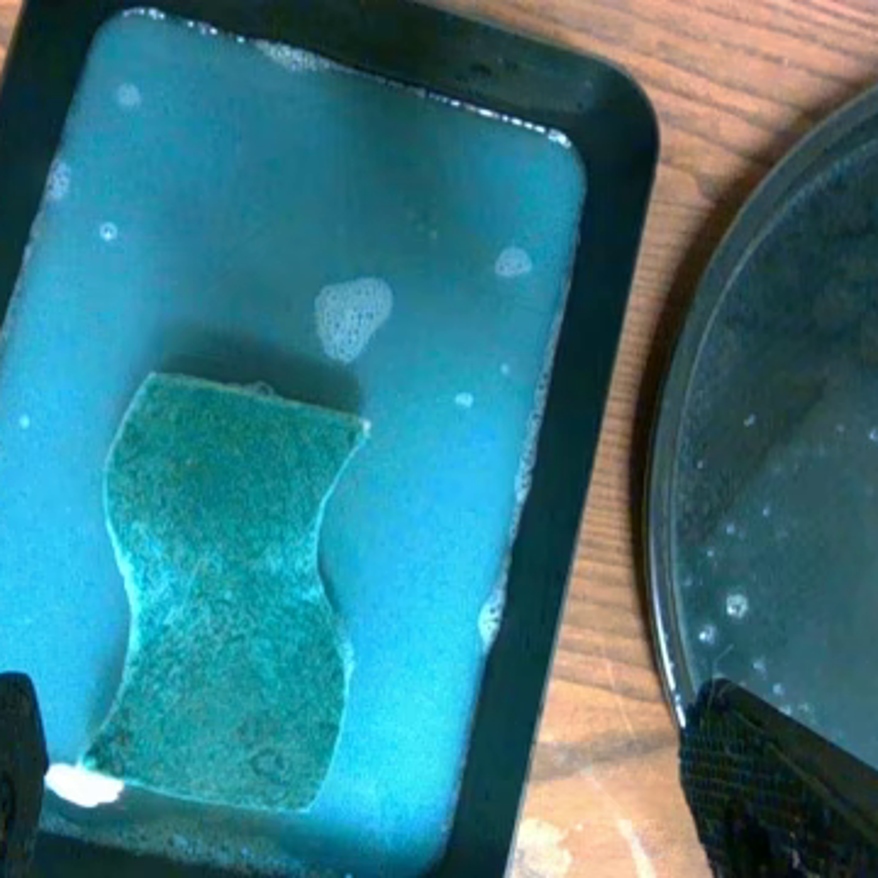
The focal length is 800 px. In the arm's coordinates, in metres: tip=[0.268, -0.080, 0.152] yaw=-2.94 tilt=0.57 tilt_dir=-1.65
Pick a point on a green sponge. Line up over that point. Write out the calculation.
Green sponge: at (228, 574)
Spot straight below the gripper: (279, 593)
Offset right in the image ≈ -0.015 m
Offset up in the image ≈ 0.006 m
Image right, in the arm's axes = (cos(yaw), sin(yaw)) = (cos(-2.94), sin(-2.94)) = (-0.980, -0.200)
Image up, in the arm's axes = (-sin(yaw), cos(yaw)) = (0.200, -0.980)
Move = offset right × image right + offset up × image up = -0.015 × (-0.980, -0.200) + 0.006 × (0.200, -0.980) = (0.016, -0.003) m
Target = tip + move = (0.268, -0.080) + (0.016, -0.003) = (0.284, -0.083) m
Distance to move = √(0.016² + (-0.003)²) = 0.016 m
Lined up before moving (within 0.02 m)? 0.016 < 0.02, so yes
